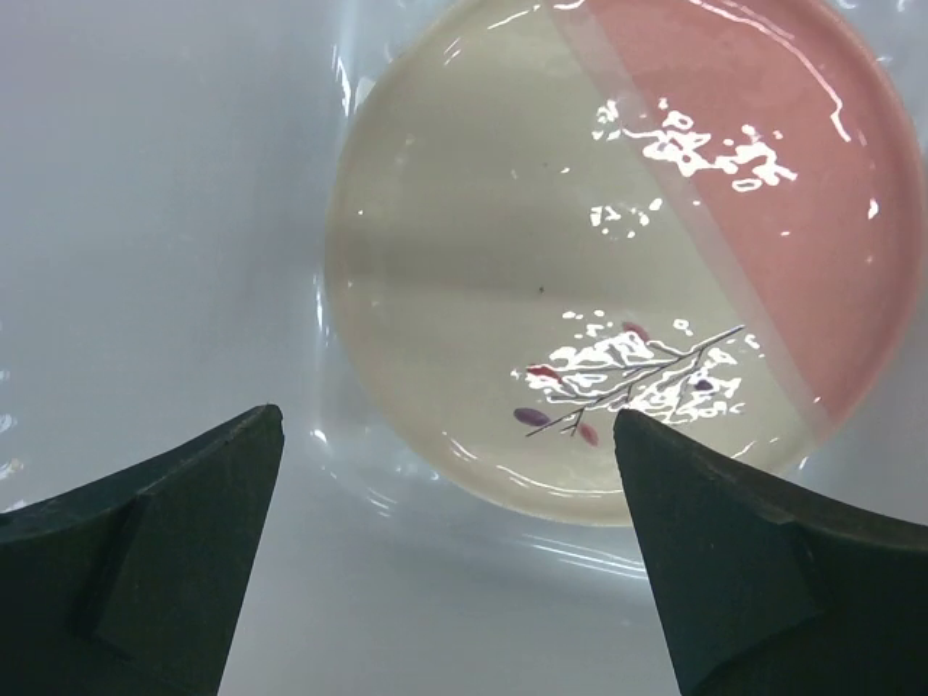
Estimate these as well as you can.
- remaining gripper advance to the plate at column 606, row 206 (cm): 9.1
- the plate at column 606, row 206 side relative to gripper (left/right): right
